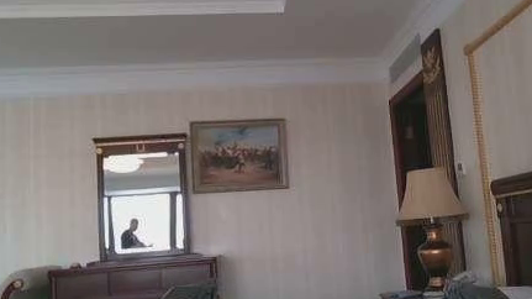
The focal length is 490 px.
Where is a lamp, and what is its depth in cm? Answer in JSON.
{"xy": [431, 199], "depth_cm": 277.7}
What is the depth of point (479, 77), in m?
2.689
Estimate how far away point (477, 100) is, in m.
2.716
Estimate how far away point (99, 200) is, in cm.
382.8
